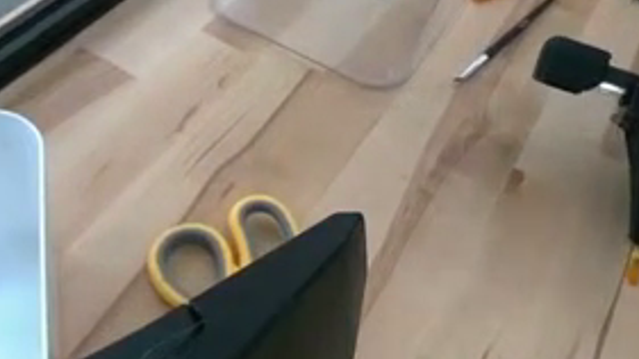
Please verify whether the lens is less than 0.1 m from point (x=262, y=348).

Yes

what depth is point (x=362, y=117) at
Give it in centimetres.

The depth is 46.2 cm.

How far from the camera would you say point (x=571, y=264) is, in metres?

Point (x=571, y=264) sits about 0.410 m away.

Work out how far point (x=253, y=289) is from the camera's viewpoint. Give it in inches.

Roughly 3.2 in from the viewpoint.

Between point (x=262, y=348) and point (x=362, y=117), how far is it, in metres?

Approximately 0.396 m.

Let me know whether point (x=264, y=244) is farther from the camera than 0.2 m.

Yes

